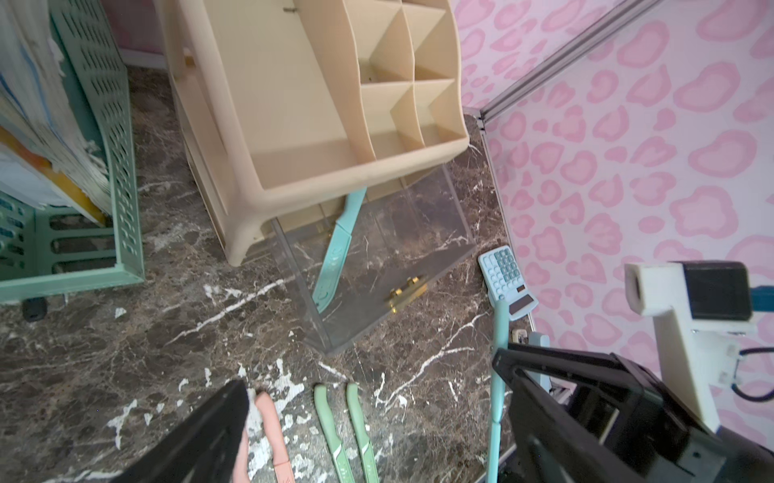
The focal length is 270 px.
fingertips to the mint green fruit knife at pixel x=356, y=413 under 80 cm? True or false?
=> true
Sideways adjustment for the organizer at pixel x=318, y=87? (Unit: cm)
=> left 4.6
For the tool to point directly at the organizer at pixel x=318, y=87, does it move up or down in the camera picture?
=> up
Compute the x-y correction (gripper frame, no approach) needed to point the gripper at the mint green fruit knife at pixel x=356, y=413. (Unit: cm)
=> left 3.2, down 31.1
